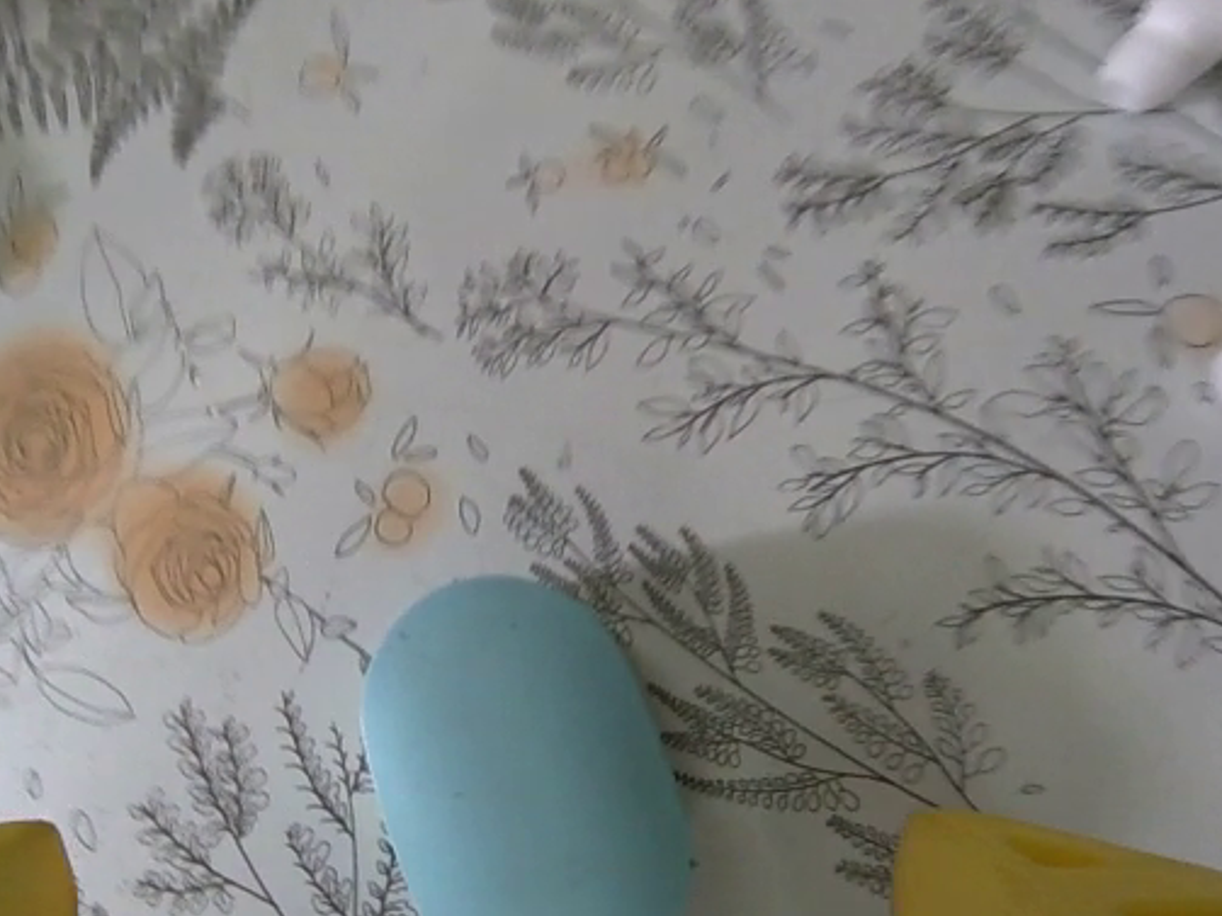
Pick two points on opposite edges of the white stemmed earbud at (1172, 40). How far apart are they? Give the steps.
True size ≈ 1.4 cm
Edge pixels: (1148, 1), (1196, 77)
Apparent size = sqrt((1196 - 1148)^2 + (77 - 1)^2) = 90 px
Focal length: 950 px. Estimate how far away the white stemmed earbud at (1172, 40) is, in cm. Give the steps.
Distance = focal length * true size / apparent size = 950 * 1.4 / 90 = 14.8 cm
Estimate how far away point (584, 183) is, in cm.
17.3
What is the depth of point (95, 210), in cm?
19.2
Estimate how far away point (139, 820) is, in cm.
16.6
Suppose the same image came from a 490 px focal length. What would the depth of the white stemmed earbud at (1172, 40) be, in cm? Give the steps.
Distance = focal length * true size / apparent size = 490 * 1.4 / 90 = 7.6 cm
